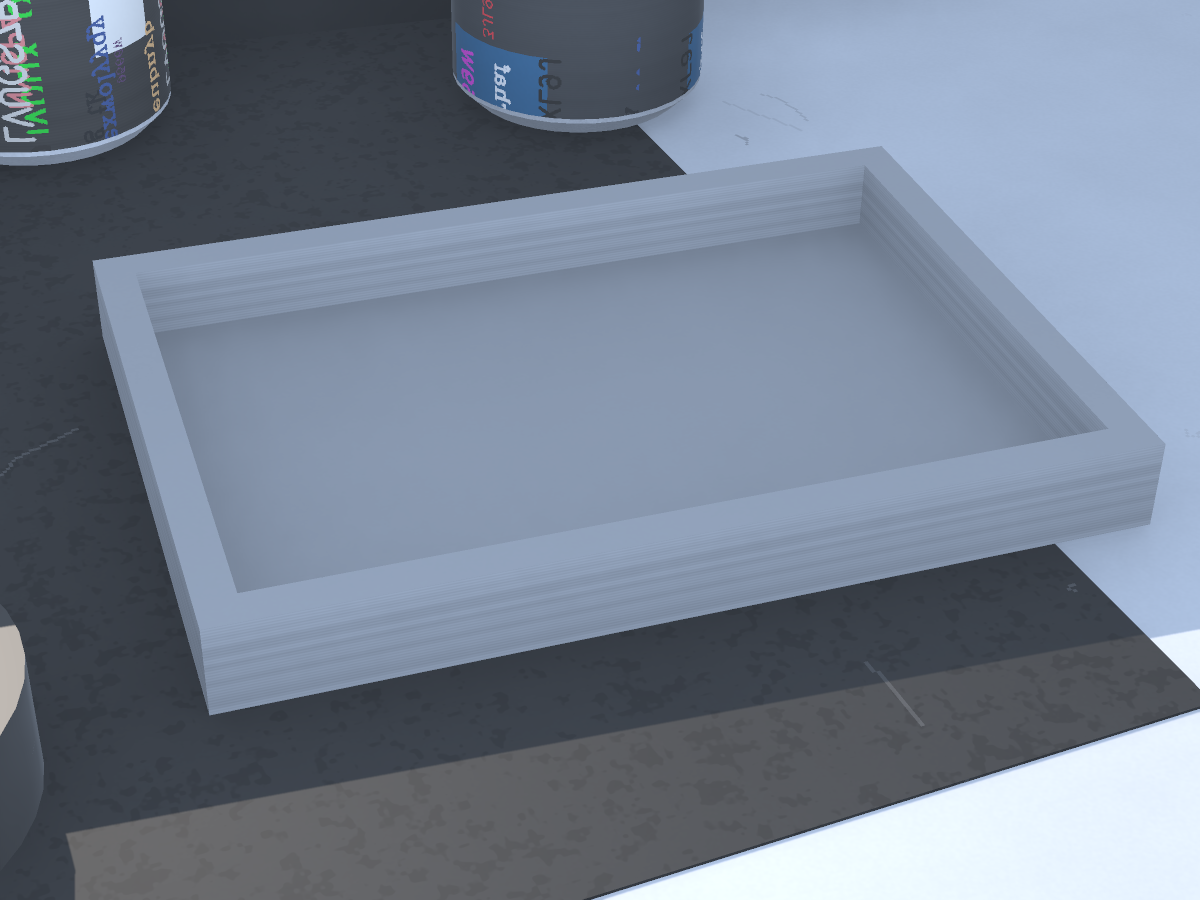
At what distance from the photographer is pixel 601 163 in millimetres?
444

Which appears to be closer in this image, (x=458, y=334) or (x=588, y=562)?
(x=588, y=562)

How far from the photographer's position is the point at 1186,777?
0.299 metres

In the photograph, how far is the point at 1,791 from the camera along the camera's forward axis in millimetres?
277

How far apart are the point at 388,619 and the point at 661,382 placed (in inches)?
3.31

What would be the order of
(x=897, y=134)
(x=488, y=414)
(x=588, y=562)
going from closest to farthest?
(x=588, y=562), (x=488, y=414), (x=897, y=134)

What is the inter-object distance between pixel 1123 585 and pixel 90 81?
22.3 centimetres

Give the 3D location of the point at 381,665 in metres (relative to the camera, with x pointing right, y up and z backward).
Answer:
(-0.031, -0.030, -0.311)

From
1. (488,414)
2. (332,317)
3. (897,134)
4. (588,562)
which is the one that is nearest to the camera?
(588,562)

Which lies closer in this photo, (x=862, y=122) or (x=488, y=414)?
(x=488, y=414)

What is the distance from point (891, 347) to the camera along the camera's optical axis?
0.382 m

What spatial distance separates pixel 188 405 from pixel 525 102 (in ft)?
0.388

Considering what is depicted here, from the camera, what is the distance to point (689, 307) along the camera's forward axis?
392mm

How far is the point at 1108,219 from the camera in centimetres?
42.9

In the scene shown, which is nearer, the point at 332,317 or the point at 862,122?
the point at 332,317

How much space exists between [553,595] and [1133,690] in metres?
0.084

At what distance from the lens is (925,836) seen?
28.9cm

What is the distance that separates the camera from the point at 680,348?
38.1 cm

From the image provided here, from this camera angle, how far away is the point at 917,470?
0.330 m

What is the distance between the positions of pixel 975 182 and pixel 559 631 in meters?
0.167

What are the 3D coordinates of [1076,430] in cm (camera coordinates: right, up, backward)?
(7.6, 0.3, -35.0)

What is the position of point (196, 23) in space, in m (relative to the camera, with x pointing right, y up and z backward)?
(-0.089, 0.094, -0.485)

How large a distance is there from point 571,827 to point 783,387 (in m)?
0.108
